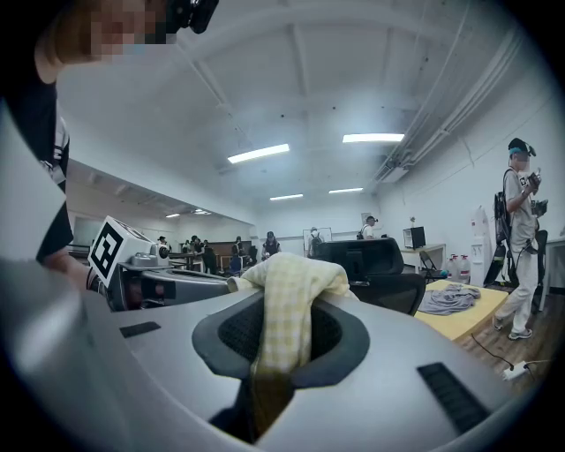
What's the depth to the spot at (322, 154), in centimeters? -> approx. 346.8 centimeters
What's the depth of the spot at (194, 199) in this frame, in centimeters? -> approx. 323.8 centimeters
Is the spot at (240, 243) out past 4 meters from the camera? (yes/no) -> yes
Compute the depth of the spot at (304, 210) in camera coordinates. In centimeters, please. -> approx. 562.4 centimeters
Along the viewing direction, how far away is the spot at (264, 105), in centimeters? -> approx. 204.4 centimeters
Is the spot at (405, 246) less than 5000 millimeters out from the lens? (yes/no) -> yes
